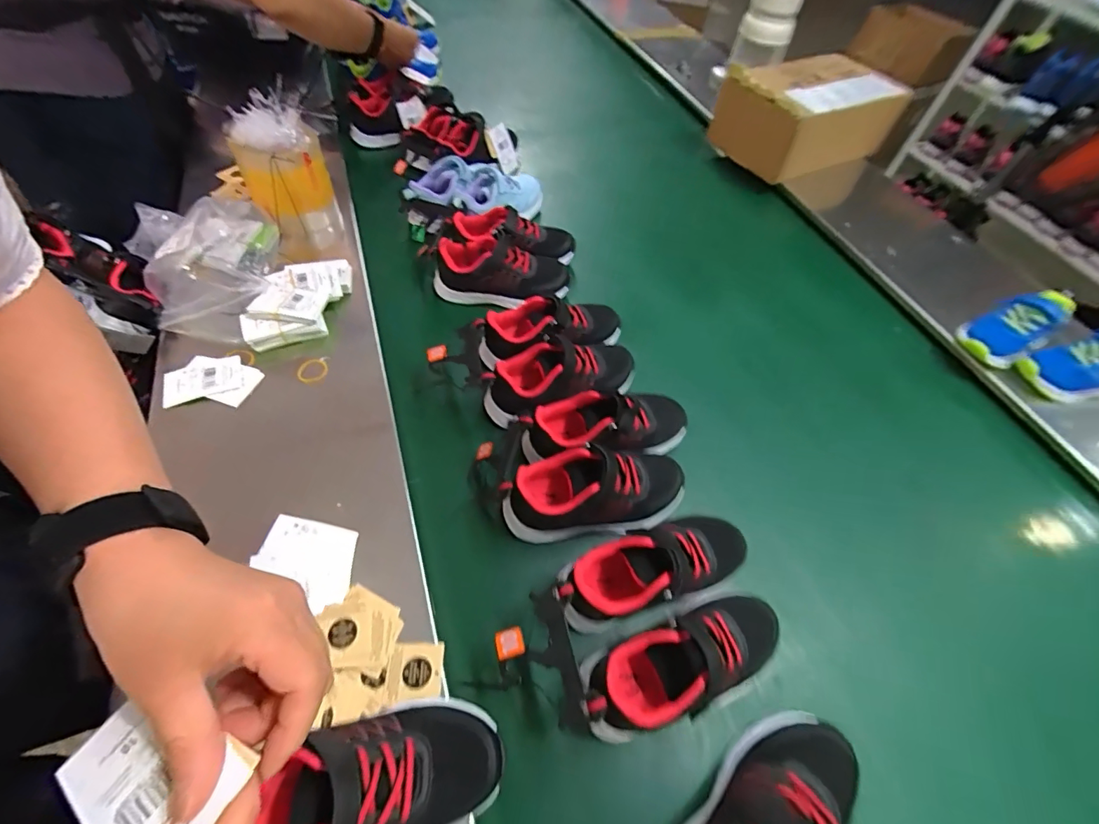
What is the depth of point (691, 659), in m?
0.351
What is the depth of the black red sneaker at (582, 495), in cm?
46.9
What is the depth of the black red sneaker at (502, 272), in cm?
66.4
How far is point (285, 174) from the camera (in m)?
0.620
